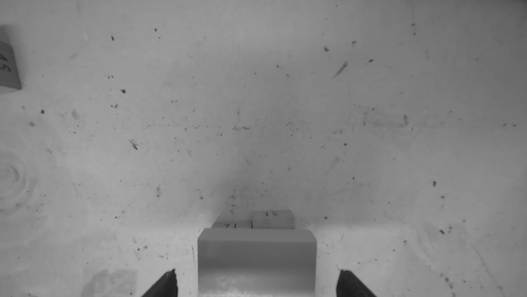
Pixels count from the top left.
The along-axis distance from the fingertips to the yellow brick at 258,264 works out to 0.3 inches.
